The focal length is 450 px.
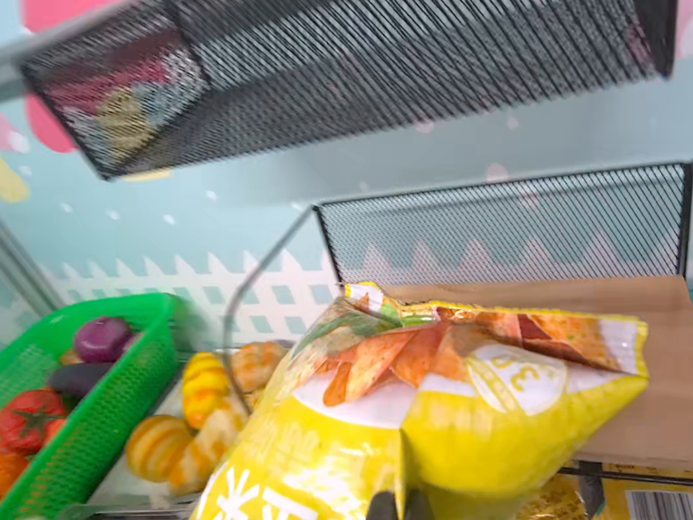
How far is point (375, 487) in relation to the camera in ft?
0.303

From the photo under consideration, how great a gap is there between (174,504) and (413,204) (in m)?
0.381

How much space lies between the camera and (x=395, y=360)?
111 millimetres

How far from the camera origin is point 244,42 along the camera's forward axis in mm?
393

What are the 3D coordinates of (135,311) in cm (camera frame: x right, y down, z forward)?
(-31.5, 7.4, 72.5)

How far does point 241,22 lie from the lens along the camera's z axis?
387 mm

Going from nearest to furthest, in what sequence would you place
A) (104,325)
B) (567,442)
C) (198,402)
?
1. (567,442)
2. (198,402)
3. (104,325)

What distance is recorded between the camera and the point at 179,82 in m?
0.415

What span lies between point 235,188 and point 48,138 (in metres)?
0.270

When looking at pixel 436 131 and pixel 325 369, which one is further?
pixel 436 131

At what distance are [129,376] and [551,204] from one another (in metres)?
0.547

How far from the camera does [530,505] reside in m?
0.307

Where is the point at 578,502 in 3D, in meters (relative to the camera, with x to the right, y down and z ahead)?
(0.167, 0.163, 0.296)

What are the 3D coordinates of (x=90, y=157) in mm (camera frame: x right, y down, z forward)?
(-178, -68, 343)

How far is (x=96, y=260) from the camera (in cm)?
73.7

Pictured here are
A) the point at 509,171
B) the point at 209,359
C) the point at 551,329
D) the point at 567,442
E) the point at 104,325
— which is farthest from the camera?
the point at 104,325

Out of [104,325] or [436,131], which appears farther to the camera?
[104,325]

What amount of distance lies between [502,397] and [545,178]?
0.347 m

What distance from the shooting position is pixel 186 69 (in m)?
0.425

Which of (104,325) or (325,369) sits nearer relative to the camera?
(325,369)

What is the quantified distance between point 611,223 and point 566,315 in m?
0.332

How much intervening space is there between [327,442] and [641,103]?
0.366m

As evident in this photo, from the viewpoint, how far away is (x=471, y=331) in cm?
11.5
